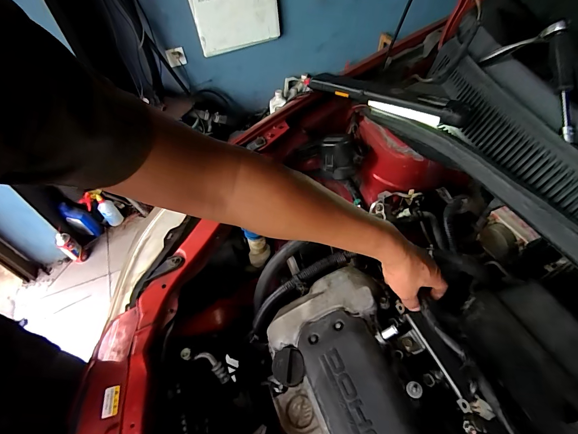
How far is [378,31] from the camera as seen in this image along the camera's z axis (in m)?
1.652

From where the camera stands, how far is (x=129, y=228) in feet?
5.580

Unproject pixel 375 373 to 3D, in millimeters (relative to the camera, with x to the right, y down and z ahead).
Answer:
(123, 220, 464)

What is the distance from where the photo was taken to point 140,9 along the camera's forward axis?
1.411 metres

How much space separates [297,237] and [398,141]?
1.208 ft

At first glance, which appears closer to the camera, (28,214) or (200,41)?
(28,214)

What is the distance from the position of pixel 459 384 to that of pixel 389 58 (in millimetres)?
590

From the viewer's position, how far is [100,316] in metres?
1.499

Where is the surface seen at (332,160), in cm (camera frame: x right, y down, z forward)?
(9.3, -11.9, 69.3)

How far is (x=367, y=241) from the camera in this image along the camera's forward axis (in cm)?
40.7

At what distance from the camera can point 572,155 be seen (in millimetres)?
414

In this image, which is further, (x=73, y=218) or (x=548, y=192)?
(x=73, y=218)

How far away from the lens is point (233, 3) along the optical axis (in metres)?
1.487

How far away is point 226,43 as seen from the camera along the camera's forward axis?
1.625 meters

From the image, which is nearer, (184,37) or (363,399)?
(363,399)

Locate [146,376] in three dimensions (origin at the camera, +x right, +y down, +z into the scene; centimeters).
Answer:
(-22.1, 24.6, 50.9)

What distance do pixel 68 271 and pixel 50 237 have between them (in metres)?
0.233

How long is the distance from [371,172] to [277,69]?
1377 mm

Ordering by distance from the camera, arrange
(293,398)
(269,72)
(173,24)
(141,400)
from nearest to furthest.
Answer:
1. (141,400)
2. (293,398)
3. (173,24)
4. (269,72)

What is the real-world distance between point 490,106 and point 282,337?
49.2cm

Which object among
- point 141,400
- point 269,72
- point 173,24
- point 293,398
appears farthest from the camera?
point 269,72

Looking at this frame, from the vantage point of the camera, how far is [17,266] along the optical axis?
4.715 ft

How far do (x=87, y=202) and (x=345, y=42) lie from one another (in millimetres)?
1536
